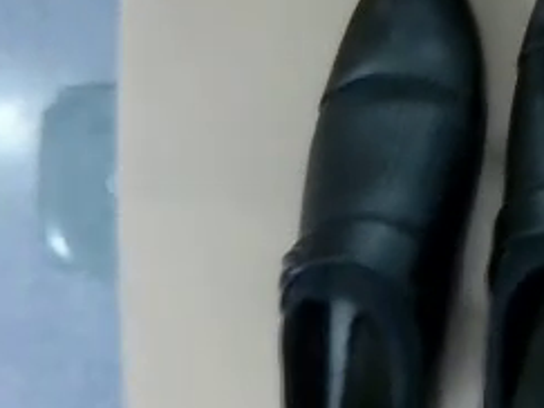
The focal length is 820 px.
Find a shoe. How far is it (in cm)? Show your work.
Position in the image: (395, 155)
Endpoints: (301, 220), (459, 248)
Span in pixels = sqrt((459 - 301)^2 + (248 - 220)^2) = 160 px
Actual span: about 7.3 cm
Depth = focal length * actual span / span in pixels = 820 * 7.3 / 160 = 37.4 cm
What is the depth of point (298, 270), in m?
0.35
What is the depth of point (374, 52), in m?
0.38
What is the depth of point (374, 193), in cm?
35.5
